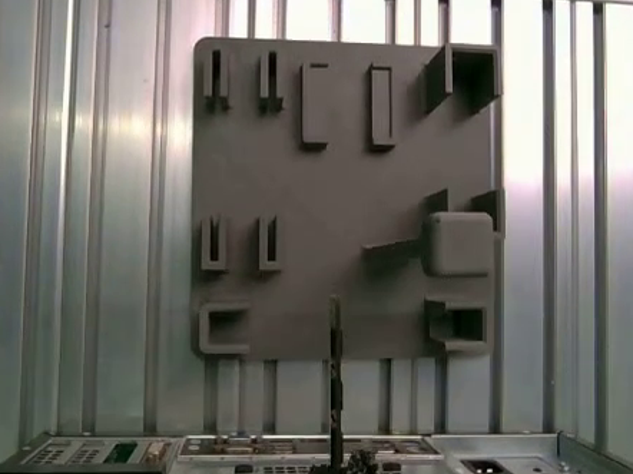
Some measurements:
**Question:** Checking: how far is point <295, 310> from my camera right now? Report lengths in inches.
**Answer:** 14.9 in

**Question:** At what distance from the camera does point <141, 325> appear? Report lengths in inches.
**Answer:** 14.6 in

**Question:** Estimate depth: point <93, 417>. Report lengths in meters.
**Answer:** 0.363 m

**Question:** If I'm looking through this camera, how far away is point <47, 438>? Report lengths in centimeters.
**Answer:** 34.2 cm

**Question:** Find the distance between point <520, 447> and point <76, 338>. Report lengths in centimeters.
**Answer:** 30.8 cm

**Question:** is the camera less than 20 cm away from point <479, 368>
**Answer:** no

